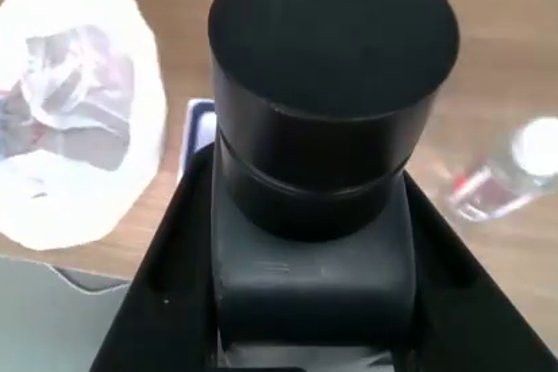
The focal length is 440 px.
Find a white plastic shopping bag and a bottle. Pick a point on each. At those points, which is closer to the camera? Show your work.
White plastic shopping bag: at (73, 79), depth ≈ 57.2 cm
Bottle: at (512, 176), depth ≈ 32.4 cm
Depths: 32.4 < 57.2
Answer: bottle
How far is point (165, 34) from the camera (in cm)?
60.3
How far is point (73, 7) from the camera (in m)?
0.469
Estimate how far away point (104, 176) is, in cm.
48.6
